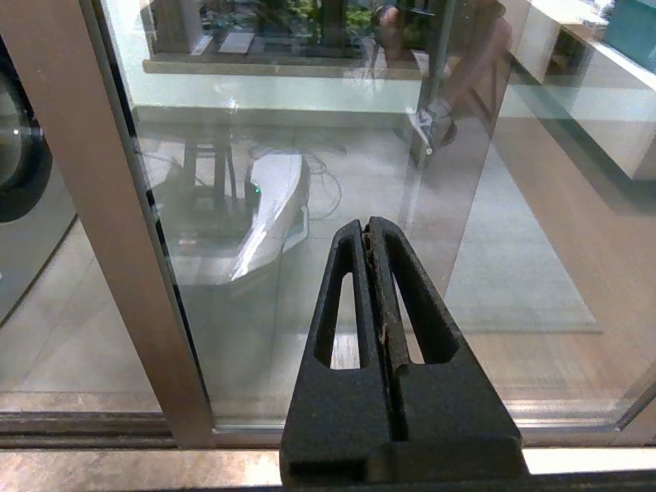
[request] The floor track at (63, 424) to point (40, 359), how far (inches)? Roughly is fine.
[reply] 8
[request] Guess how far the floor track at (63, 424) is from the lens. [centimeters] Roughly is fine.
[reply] 99
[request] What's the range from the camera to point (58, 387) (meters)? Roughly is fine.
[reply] 1.08
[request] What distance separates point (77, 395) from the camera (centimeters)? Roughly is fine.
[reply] 106
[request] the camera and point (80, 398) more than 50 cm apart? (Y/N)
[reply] Y
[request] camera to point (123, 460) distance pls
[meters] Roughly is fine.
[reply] 0.97
